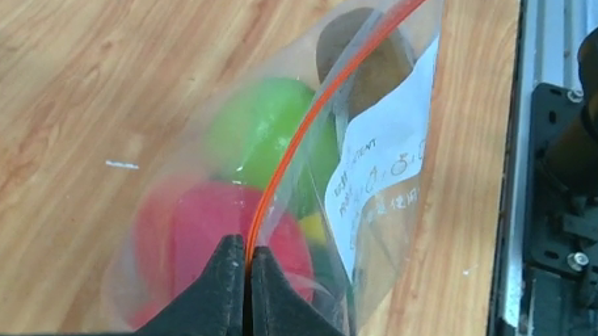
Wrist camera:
Which way should the end effector shift to line up with the white handwritten label @ <383, 145>, left or right?
right
What forward advance puts the fingertips level with the white handwritten label @ <383, 145>? Say it as you would aloud.
seven centimetres
